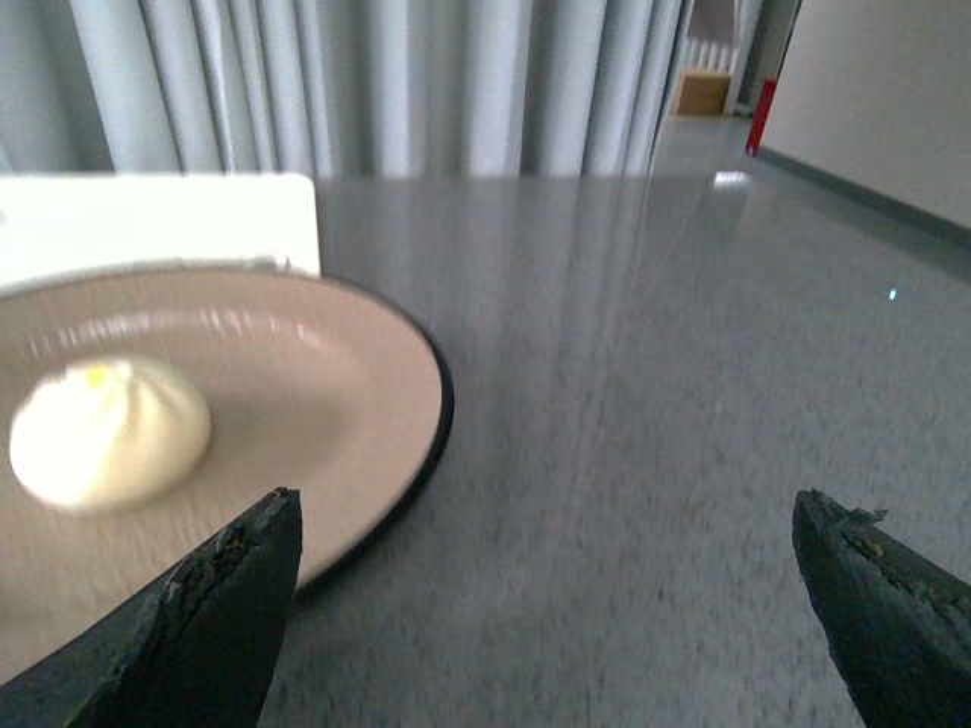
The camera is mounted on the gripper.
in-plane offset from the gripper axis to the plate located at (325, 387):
Left 8 centimetres and down 6 centimetres
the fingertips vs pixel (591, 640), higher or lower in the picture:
Higher
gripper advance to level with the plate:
14 centimetres
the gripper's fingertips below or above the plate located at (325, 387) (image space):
Below
